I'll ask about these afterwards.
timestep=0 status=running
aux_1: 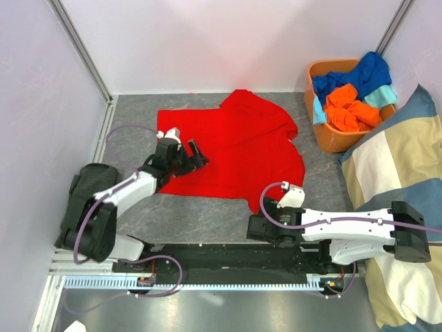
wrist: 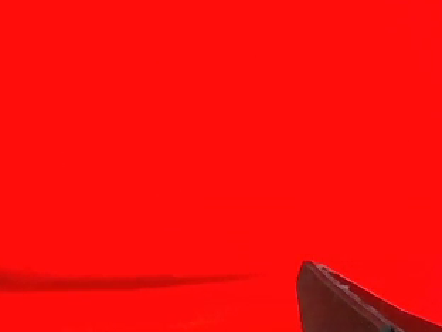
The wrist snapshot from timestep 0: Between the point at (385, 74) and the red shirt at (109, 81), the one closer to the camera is the red shirt at (109, 81).
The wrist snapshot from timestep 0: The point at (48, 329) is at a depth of 22 cm.
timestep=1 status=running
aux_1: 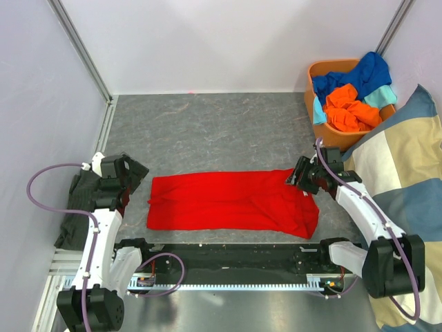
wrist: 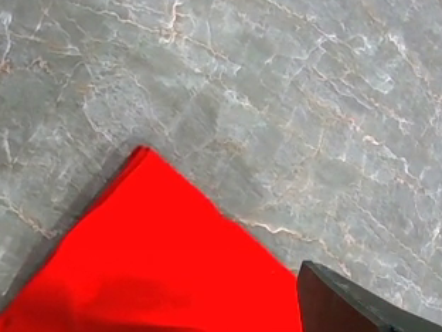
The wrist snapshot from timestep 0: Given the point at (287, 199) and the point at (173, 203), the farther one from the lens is the point at (287, 199).
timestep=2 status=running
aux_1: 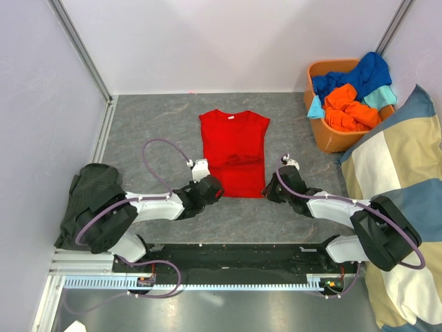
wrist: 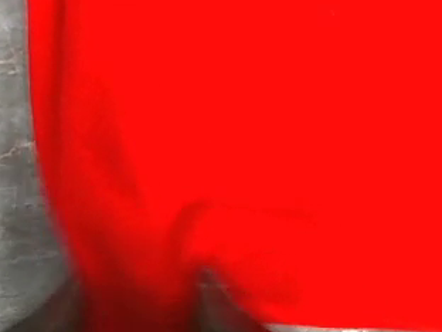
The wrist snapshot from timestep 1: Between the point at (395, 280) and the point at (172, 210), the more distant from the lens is the point at (395, 280).
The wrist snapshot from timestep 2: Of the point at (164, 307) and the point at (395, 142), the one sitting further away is the point at (395, 142).
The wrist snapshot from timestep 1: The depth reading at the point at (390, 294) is 39 cm.
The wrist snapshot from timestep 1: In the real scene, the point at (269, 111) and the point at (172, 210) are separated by 8 cm, point to point.
